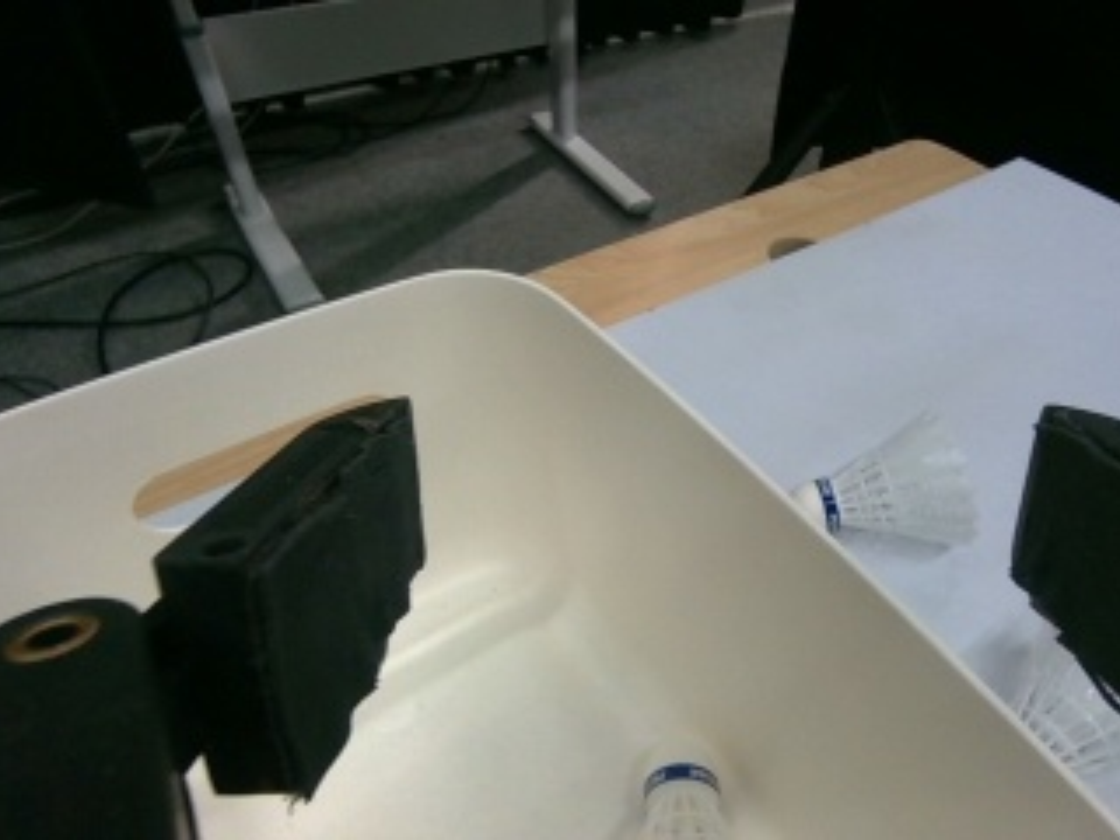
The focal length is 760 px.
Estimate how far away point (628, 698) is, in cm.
29.7
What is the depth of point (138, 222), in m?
1.619
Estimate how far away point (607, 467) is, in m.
0.256
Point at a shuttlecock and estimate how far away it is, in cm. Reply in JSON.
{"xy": [680, 796], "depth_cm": 25.2}
